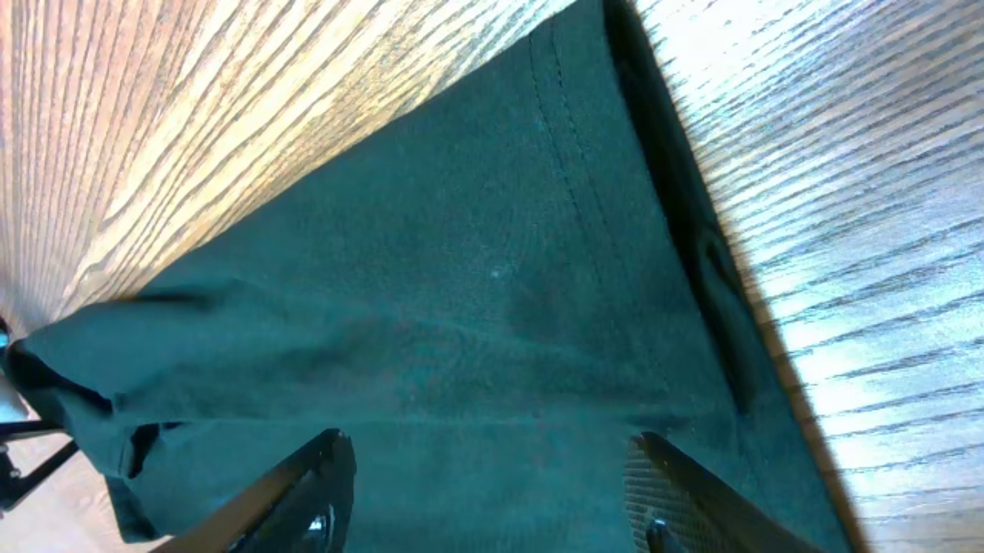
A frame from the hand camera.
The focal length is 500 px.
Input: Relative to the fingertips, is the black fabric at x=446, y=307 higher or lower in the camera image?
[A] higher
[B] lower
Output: [A] higher
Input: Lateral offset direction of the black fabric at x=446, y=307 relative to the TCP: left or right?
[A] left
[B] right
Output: [A] left
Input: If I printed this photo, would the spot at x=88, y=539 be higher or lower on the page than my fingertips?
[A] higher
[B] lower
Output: [B] lower
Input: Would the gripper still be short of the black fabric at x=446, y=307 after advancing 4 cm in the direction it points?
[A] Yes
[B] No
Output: [A] Yes
